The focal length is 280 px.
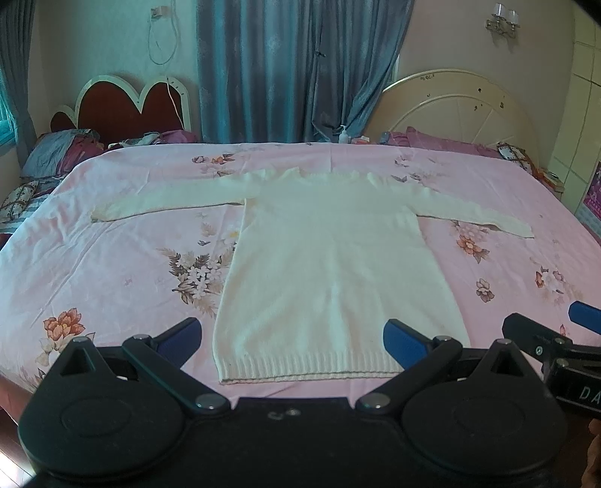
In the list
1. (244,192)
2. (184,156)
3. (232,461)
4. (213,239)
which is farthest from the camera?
(184,156)

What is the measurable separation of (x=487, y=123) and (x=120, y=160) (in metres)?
2.452

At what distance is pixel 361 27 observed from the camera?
132.6 centimetres

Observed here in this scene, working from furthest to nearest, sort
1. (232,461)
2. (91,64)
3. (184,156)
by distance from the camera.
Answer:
(91,64) → (184,156) → (232,461)

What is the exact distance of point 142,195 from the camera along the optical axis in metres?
0.624

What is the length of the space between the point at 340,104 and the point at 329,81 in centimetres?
18.5

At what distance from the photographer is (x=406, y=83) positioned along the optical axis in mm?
1568

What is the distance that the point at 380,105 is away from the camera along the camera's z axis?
169.1 cm

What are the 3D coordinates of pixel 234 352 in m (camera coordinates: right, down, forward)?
(-0.073, 0.123, 0.331)

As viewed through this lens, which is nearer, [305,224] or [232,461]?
[232,461]

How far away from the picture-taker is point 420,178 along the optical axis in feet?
2.402

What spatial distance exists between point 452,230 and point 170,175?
2.375ft

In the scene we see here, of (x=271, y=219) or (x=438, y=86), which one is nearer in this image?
(x=271, y=219)

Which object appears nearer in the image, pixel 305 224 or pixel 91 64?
pixel 305 224

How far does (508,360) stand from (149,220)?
62.2cm

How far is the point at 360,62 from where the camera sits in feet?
4.922

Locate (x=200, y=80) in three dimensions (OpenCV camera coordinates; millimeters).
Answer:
(-619, -1169, 1533)

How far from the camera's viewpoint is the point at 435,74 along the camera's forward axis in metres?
1.496

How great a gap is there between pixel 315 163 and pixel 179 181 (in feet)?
1.240

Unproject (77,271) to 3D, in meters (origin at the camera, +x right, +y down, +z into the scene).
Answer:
(-0.417, 0.033, 0.422)

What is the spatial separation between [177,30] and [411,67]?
1.642 m

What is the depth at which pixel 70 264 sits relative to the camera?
1.428 ft

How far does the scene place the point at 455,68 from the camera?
4.722ft
